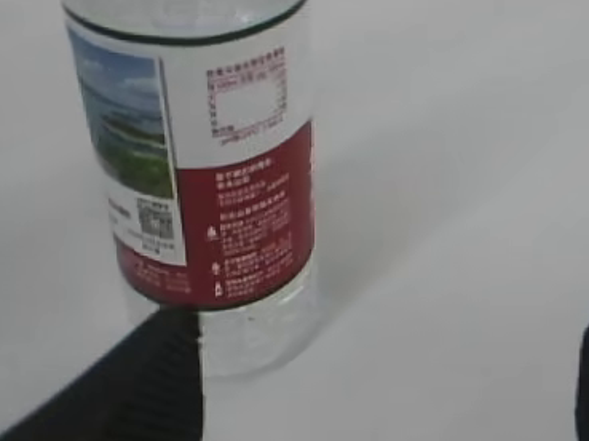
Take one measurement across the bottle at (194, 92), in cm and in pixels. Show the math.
Actual size ≈ 5.8 cm
Edge pixels: (84, 98), (312, 87)
Apparent size = √((312 − 84)² + (98 − 87)²) = 228 px
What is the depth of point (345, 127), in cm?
36.9
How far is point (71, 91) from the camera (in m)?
0.385
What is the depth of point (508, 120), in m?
0.379
